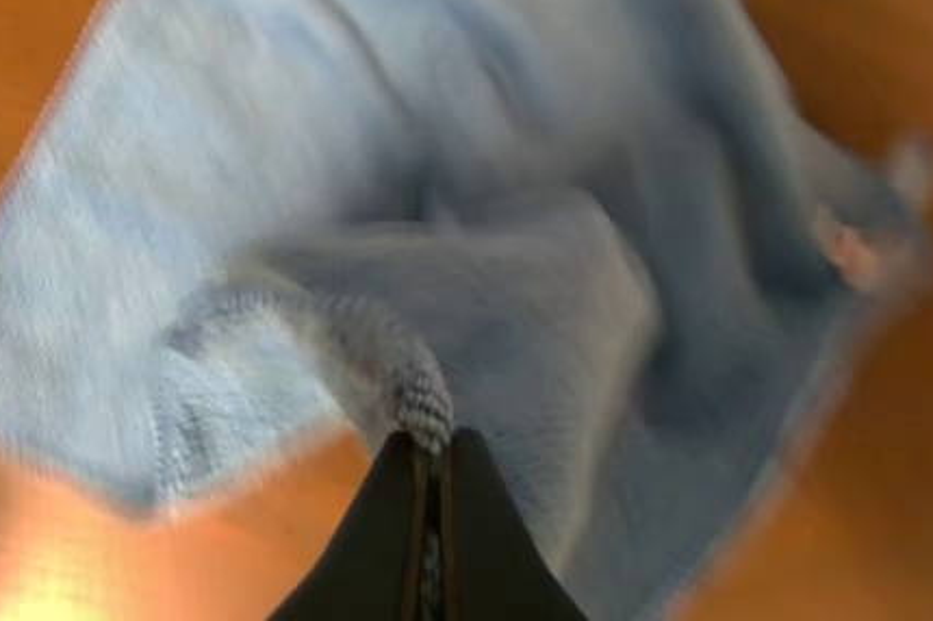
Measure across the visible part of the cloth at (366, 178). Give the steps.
Actual size ≈ 27.1 cm
Endpoints: (92, 26), (809, 424)
Apparent size = √((809 − 92)² + (424 − 26)²) = 820 px
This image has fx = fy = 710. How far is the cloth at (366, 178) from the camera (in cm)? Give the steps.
Distance from the camera = focal length × actual size ÷ apparent size = 710 × 27.1 ÷ 820 = 23.5 cm
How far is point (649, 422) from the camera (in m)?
0.233
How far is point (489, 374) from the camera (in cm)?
20.5
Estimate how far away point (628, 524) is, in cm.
22.7
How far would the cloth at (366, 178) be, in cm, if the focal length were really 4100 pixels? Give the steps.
Distance from the camera = focal length × actual size ÷ apparent size = 4100 × 27.1 ÷ 820 = 135.5 cm
